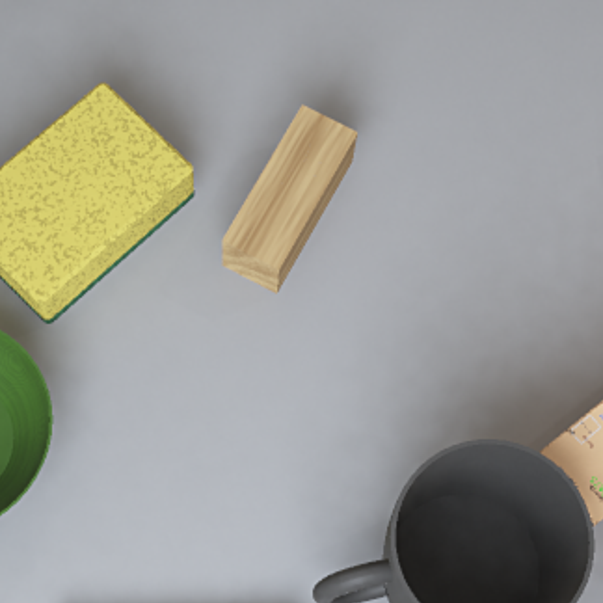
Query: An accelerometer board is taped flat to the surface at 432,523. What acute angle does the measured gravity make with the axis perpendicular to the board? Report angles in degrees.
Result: 0
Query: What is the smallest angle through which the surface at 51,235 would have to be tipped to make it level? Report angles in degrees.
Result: 0
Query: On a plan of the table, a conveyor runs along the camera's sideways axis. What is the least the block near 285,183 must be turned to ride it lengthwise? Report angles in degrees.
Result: 62
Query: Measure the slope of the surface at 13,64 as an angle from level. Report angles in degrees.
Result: 0
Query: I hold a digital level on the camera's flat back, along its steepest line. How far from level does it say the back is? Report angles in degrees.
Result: 19
